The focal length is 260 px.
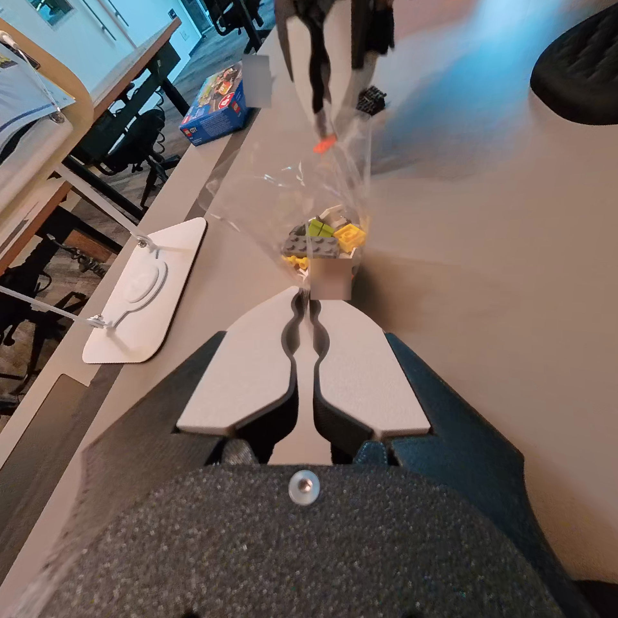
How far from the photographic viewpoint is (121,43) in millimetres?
3807

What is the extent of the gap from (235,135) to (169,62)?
176.1 centimetres

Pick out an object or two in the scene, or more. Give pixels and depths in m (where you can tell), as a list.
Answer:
- blue lego box (214,113): 0.474 m
- white stand plate (144,294): 0.350 m
- clear plastic bag (301,200)
- grey table (468,301): 0.181 m
- black lego assembly (370,100): 0.331 m

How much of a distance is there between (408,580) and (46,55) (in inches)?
19.40

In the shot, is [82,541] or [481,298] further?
[481,298]

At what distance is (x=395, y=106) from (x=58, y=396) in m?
0.575

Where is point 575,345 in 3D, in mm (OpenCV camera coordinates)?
(150, 20, 146)

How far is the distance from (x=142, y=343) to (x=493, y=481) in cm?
35.4

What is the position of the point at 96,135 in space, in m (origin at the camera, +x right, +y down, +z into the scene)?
(-1.136, -0.929, 1.387)

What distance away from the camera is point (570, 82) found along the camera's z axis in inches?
7.98

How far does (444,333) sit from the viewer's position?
0.178 m

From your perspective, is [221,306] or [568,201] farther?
[221,306]

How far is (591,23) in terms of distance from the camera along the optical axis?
8.51 inches

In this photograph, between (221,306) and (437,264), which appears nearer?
(437,264)

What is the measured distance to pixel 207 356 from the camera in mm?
83

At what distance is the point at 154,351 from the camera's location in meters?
0.298

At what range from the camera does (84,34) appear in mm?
3471

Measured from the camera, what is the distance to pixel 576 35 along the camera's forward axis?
21.7 centimetres
